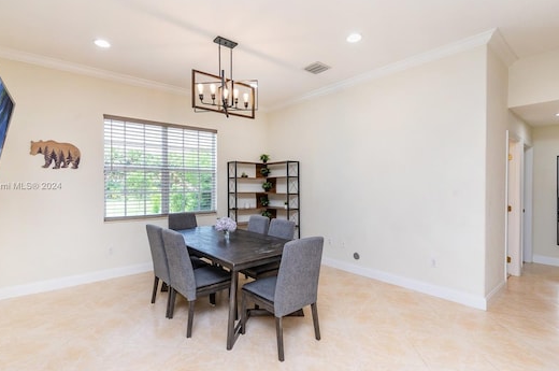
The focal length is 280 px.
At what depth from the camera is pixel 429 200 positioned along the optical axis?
3600 millimetres

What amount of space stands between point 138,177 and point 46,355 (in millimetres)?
2587

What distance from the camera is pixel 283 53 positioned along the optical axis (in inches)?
135

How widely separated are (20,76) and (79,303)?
2.80 meters

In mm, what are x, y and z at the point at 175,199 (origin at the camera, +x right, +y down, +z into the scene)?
(-1741, 234, 4658)

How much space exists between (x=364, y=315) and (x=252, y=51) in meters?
3.19

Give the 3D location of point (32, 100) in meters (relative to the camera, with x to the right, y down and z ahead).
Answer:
(-3.05, -1.05, 3.37)

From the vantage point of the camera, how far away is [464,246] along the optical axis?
3.31 meters

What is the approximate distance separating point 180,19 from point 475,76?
3164mm

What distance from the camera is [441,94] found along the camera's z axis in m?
3.47

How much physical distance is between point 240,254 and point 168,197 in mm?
2562

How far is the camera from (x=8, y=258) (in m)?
3.23

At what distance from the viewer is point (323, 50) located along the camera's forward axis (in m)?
3.38

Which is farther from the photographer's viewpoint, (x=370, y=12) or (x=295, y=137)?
(x=295, y=137)

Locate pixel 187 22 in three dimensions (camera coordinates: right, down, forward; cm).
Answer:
(-89, -158, 270)

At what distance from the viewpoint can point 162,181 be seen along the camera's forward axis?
453 cm

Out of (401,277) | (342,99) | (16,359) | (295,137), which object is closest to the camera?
(16,359)

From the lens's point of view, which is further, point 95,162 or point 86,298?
point 95,162

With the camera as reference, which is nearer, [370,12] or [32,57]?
[370,12]

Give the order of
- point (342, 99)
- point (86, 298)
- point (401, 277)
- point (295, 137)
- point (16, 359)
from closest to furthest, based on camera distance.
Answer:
1. point (16, 359)
2. point (86, 298)
3. point (401, 277)
4. point (342, 99)
5. point (295, 137)

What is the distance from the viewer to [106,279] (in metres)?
3.88

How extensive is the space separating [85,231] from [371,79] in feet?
14.9

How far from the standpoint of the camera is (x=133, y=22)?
2.69 m
